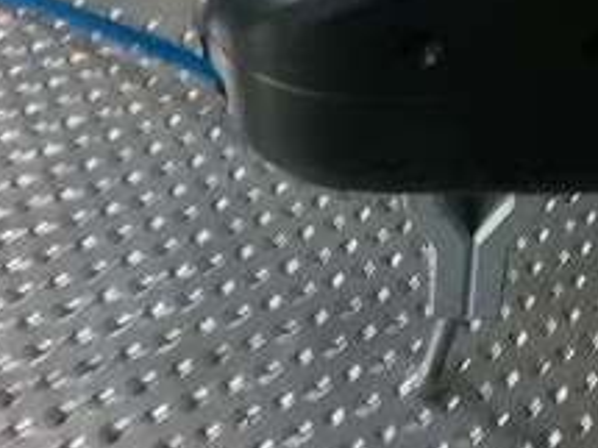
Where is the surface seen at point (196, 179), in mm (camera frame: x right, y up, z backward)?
(-45, 19, -382)

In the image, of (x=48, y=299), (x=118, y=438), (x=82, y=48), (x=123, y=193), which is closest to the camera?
(x=118, y=438)

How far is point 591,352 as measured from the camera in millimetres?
330

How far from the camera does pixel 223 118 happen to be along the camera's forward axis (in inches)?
16.26

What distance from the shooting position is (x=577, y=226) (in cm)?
37.7

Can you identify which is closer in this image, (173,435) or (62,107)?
(173,435)

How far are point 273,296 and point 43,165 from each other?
12.5cm

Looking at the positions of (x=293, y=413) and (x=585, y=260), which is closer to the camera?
(x=293, y=413)

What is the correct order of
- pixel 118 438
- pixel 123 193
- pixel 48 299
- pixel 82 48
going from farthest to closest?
pixel 82 48 → pixel 123 193 → pixel 48 299 → pixel 118 438

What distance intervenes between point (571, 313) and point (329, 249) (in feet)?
0.344

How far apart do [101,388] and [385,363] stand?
0.104 meters

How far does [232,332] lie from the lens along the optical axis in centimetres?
33.0

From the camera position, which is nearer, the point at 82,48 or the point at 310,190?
the point at 310,190

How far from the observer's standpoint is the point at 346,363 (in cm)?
32.2

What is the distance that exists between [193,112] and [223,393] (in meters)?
0.156

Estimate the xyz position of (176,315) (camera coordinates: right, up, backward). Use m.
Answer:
(-0.047, -0.036, -0.334)

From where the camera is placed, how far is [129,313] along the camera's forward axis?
336 millimetres

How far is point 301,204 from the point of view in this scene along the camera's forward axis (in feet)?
1.215

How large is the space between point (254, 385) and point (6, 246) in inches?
4.77

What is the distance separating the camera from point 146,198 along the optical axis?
0.375 m

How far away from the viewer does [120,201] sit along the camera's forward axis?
0.375 meters

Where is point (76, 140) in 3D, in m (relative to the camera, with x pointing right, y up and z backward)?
(-0.099, 0.037, -0.398)

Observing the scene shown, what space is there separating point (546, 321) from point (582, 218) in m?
0.069
